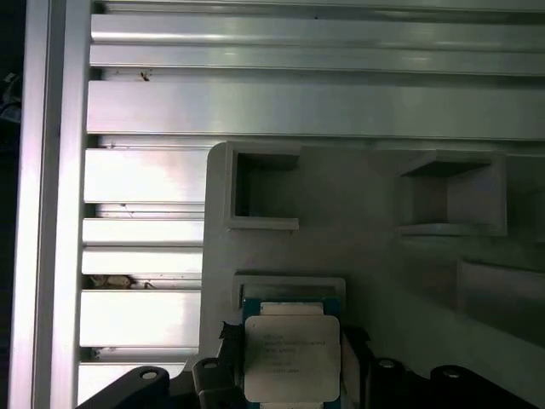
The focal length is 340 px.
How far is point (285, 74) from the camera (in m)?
0.20
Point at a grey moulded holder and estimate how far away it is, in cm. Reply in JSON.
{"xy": [258, 168], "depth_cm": 18.1}
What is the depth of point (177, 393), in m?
0.10
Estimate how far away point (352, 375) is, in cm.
12.7
